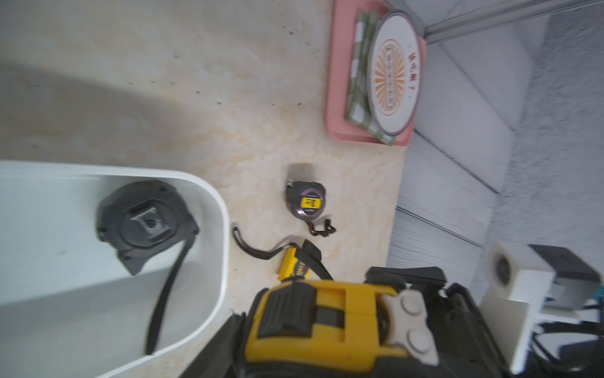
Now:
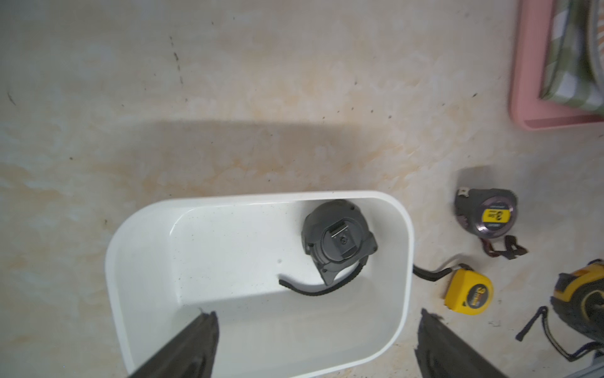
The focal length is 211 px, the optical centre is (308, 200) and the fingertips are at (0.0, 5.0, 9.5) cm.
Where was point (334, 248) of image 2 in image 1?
[138, 232]
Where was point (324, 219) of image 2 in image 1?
[123, 200]
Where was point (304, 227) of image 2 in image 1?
[98, 210]
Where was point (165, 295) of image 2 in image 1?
out of view
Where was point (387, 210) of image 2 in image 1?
[204, 192]
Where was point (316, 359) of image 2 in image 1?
[118, 357]
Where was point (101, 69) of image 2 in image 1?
out of view
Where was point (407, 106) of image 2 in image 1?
[237, 97]
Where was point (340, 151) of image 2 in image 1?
[158, 127]
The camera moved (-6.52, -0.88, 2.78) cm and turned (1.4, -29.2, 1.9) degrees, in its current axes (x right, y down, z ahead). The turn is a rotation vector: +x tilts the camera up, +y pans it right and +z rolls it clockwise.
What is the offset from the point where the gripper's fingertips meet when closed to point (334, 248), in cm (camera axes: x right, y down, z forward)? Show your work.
Match in image 1: (138, 232)
Lens distortion: small
With the camera's turn undone = (138, 232) rotated by (-1.4, 29.2, -1.9) degrees = (273, 233)
Shift in x = 273 - 334 = -61 px
Pixels from centre = 273 - 308 = -35 px
Depth = (focal length * move right - pixels from centre * move ahead) / shift = (211 * (-6.52) - (-35) * 2.78) / (-61) = (-1375.72 - (-97.3)) / (-61) = -1278.42 / (-61) = 21.0 cm
Right of the camera ~ 2.5 cm
Down from the camera ~ 4.4 cm
From the fingertips = (right, down, depth) - fingertips = (2.5, 4.4, 21.0) - (0.0, 5.0, 9.5) = (2.5, -0.6, 11.5) cm
Between the fingers? no
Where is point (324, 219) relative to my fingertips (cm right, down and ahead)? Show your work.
Match in image 1: (123, 200)
Lens distortion: small
With the camera's turn undone = (123, 200) rotated by (-1.4, 29.2, -1.9) degrees = (263, 208)
Shift in x = 263 - 324 = -61 px
Pixels from centre = 263 - 308 = -45 px
Depth = (focal length * move right - pixels from centre * move ahead) / shift = (211 * (-6.52) - (-45) * 2.78) / (-61) = (-1375.72 - (-125.1)) / (-61) = -1250.62 / (-61) = 20.5 cm
Right of the camera ~ 1.5 cm
Down from the camera ~ 1.7 cm
From the fingertips = (right, down, depth) - fingertips = (1.5, 1.7, 20.5) - (0.0, 5.0, 9.5) = (1.5, -3.3, 11.0) cm
Between the fingers? no
